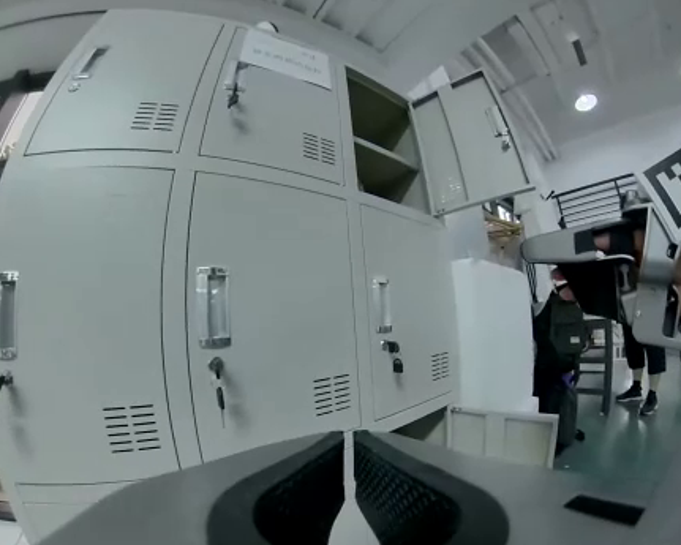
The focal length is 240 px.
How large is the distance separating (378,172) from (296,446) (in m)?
0.77

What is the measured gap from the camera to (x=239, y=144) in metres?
0.37

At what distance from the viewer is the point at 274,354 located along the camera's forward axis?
32.3 centimetres

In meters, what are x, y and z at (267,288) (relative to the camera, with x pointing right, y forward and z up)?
(-0.106, 0.343, -0.022)

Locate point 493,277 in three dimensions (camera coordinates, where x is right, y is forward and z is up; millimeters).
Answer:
(448, 631, -1)

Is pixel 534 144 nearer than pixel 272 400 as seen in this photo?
No

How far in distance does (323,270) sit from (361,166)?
0.44 meters

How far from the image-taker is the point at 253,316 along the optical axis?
1.056 ft

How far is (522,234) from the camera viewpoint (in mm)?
1166

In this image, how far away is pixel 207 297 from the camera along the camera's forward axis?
29.6cm

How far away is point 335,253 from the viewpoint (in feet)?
1.38

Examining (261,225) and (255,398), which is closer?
(255,398)

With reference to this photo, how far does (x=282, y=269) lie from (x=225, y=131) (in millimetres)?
255

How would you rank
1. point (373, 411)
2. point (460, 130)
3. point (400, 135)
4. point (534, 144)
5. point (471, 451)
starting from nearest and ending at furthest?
point (373, 411) → point (471, 451) → point (460, 130) → point (400, 135) → point (534, 144)

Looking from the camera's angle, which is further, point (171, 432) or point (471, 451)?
point (471, 451)

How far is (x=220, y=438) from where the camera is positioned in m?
0.25

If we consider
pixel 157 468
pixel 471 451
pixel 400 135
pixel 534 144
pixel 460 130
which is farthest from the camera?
pixel 534 144

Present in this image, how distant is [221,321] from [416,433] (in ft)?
2.14

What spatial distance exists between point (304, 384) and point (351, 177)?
1.316 feet

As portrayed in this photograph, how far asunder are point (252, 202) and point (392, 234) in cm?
28.9

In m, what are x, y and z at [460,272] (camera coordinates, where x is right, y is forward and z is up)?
(0.312, 0.586, 0.007)

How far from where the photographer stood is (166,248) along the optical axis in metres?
0.28

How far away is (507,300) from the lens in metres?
0.67
